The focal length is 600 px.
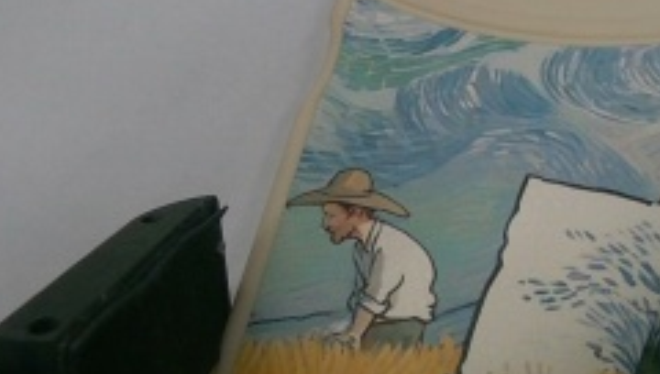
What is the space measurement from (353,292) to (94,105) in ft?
0.252

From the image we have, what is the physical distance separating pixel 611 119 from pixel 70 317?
8.7cm

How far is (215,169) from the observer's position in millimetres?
126

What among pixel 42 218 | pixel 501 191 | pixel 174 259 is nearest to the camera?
pixel 174 259

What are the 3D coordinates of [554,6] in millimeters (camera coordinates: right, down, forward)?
(43, -35, 110)

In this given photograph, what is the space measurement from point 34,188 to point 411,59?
80mm

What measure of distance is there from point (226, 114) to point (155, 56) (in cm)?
2.4

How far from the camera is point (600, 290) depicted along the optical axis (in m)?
0.087

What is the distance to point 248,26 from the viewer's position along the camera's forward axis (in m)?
0.141

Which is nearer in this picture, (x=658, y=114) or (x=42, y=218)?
(x=658, y=114)

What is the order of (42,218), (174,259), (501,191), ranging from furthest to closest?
1. (42,218)
2. (501,191)
3. (174,259)

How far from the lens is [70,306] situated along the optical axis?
0.065 metres

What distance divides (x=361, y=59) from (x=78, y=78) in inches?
2.60

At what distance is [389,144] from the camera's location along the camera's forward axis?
10.5cm

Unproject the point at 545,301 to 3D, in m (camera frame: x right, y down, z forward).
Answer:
(0.033, 0.018, 0.087)

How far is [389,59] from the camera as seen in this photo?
114mm

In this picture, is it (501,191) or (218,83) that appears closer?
(501,191)

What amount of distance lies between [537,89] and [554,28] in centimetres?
1.6

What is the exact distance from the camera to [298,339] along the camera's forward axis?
9.3 cm

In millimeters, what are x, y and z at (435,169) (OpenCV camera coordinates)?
(18, -3, 101)

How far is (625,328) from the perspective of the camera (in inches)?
3.28

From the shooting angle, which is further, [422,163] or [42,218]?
[42,218]

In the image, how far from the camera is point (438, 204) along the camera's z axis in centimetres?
9.8
